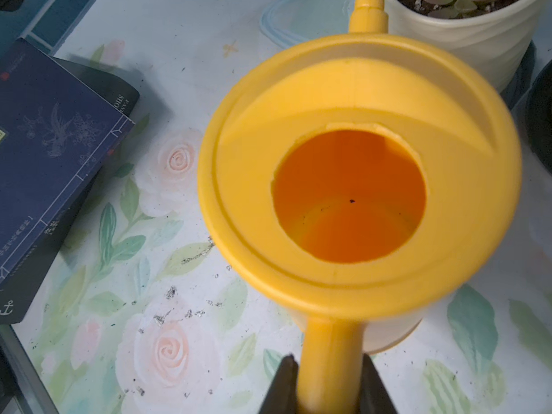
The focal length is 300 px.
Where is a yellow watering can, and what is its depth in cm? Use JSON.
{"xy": [327, 111], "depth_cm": 9.2}
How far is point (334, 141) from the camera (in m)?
0.093
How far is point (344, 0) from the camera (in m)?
0.330
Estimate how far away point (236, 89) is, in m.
0.095
